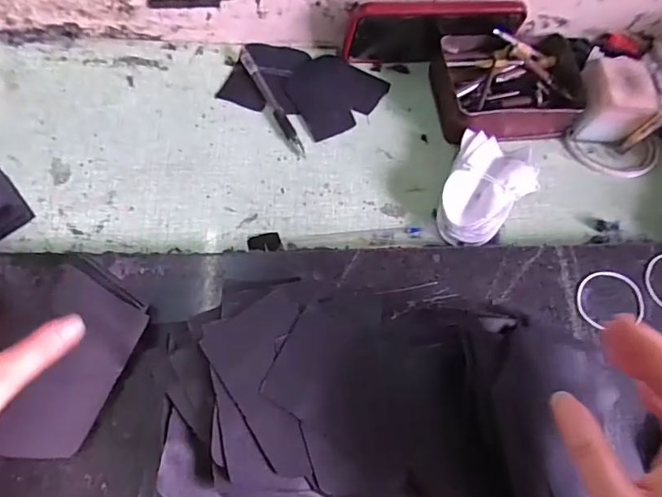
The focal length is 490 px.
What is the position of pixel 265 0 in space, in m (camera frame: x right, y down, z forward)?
(-0.060, -0.227, 0.454)

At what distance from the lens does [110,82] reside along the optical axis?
46.7cm

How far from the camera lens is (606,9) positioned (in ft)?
1.60

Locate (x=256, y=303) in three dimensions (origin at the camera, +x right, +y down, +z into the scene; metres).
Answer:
(-0.052, 0.039, 0.339)

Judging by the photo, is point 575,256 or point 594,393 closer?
point 594,393

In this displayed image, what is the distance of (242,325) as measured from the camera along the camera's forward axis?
33.0 centimetres

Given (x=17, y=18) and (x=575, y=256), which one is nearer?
(x=575, y=256)

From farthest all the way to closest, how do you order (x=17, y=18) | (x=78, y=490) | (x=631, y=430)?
(x=17, y=18) → (x=631, y=430) → (x=78, y=490)

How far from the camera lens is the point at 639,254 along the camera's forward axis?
17.12 inches

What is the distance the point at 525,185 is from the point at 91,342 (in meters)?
0.37

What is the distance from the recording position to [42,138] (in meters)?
0.44

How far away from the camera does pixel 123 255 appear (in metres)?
0.38

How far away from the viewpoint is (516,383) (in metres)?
0.34

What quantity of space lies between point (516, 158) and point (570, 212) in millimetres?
80

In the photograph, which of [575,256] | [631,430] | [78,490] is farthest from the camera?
[575,256]

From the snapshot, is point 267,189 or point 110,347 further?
point 267,189

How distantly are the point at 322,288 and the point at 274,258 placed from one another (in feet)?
0.15

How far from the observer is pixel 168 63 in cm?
48.3

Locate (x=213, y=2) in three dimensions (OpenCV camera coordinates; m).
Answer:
(-0.108, -0.226, 0.455)

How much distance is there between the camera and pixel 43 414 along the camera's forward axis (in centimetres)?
31.9

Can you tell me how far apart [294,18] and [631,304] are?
396 mm

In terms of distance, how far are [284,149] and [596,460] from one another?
343 mm

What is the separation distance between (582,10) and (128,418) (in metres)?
0.54
